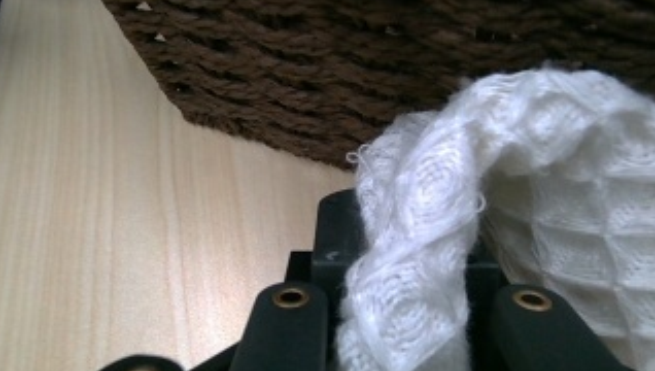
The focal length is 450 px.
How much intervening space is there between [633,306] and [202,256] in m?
0.12

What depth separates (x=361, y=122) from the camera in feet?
0.43

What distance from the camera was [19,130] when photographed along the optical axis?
187 millimetres

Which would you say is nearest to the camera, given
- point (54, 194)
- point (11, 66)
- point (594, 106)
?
point (594, 106)

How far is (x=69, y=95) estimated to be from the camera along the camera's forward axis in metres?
0.20

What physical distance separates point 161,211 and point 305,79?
0.08m

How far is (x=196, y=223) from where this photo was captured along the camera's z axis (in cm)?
15.8

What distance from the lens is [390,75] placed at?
0.11m

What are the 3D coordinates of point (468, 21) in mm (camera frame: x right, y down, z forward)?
(27, -31, 84)

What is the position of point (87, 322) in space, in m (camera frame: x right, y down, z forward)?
(-0.076, 0.044, 0.143)

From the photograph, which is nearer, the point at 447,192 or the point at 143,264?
the point at 447,192

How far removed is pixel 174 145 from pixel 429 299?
0.14 metres

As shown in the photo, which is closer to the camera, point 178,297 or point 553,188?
point 553,188

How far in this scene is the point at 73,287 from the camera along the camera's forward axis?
15.0 centimetres

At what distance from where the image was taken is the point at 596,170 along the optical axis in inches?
2.67

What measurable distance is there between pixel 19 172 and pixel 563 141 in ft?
0.62

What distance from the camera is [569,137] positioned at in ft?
0.20

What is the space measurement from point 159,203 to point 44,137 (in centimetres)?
6.4

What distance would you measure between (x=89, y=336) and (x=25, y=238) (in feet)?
0.16

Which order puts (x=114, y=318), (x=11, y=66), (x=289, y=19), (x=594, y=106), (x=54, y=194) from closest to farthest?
1. (x=594, y=106)
2. (x=289, y=19)
3. (x=114, y=318)
4. (x=54, y=194)
5. (x=11, y=66)

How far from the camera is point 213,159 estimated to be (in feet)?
0.56

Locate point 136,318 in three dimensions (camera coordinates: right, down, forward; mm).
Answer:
(-60, 42, 142)

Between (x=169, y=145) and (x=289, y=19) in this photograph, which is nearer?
(x=289, y=19)
